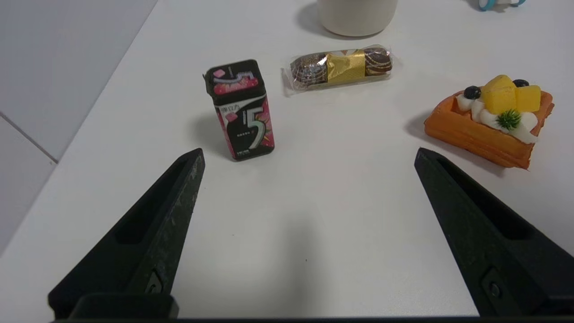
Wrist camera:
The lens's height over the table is 21.4 centimeters.
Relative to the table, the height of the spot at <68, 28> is 7.4 centimeters.
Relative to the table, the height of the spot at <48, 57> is 7.0 centimeters.
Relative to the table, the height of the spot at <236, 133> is 4.1 centimeters.
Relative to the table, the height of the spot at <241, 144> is 2.7 centimeters.
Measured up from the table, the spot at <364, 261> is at 0.0 centimeters.
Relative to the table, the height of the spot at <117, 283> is 15.1 centimeters.
